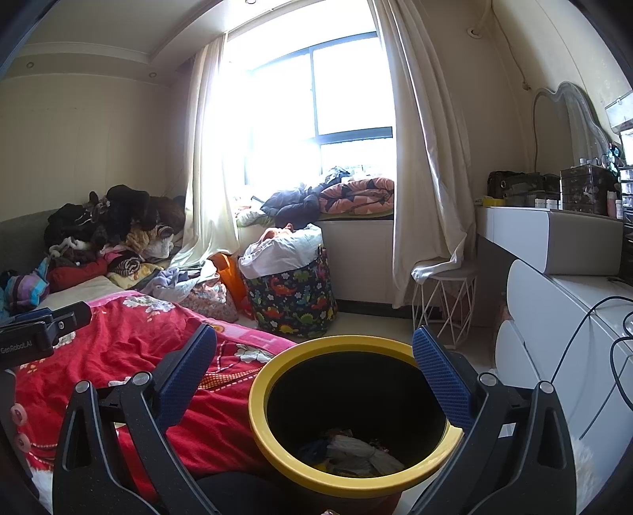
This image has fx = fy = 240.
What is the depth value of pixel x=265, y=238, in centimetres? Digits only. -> 137.4
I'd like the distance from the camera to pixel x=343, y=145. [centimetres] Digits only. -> 210.2
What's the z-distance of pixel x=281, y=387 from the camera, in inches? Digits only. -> 11.8
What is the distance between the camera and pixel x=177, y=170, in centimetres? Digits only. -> 207.0
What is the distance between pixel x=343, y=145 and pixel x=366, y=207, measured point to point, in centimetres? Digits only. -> 100.4
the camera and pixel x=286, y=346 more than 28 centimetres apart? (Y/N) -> Y
